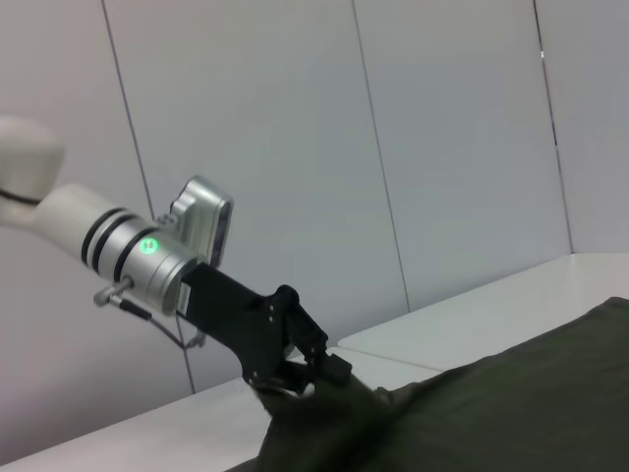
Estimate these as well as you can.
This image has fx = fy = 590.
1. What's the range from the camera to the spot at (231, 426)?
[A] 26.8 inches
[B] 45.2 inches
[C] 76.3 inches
[A]
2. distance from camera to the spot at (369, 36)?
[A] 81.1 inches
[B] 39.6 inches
[B]
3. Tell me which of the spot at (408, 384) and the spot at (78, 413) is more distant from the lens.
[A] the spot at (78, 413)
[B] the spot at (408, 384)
[A]
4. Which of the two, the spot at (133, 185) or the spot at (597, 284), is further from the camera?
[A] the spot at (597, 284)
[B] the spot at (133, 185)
[A]
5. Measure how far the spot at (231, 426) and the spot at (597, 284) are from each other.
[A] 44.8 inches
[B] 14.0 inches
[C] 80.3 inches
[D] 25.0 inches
[D]
